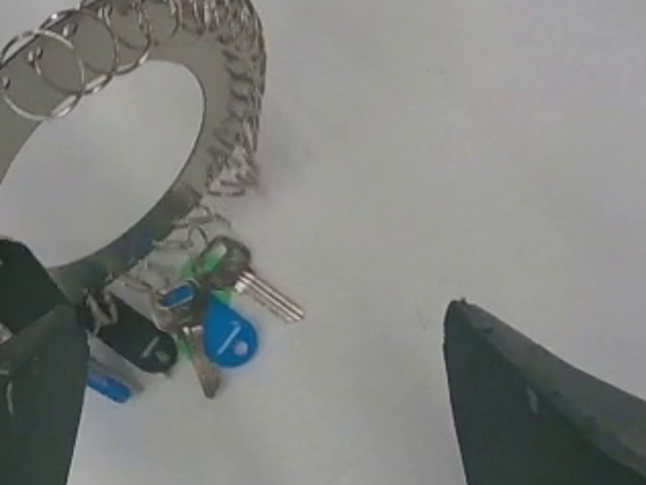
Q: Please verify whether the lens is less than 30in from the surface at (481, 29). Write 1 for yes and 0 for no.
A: 1
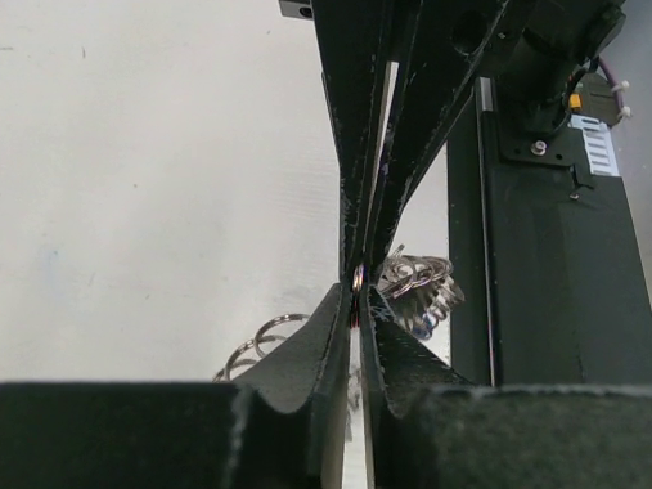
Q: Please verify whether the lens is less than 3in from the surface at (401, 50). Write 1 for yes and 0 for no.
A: 0
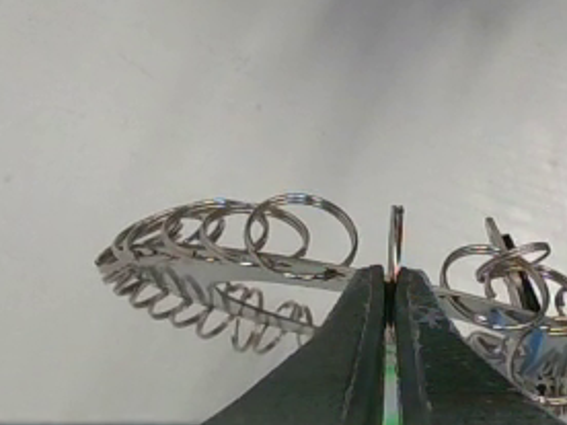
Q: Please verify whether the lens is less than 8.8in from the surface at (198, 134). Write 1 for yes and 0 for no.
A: 0
